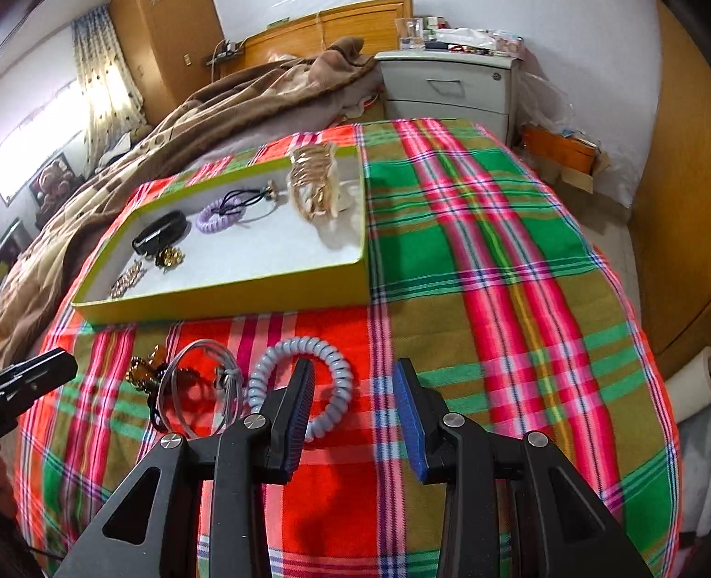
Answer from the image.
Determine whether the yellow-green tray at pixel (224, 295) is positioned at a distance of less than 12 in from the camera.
yes
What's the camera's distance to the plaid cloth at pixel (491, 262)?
6.3 in
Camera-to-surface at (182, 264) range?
8.2 in
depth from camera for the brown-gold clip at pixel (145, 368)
4.7 in
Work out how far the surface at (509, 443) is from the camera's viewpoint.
2.7 in
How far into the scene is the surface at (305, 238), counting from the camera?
7.9 in
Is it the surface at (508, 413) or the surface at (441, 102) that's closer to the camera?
the surface at (508, 413)
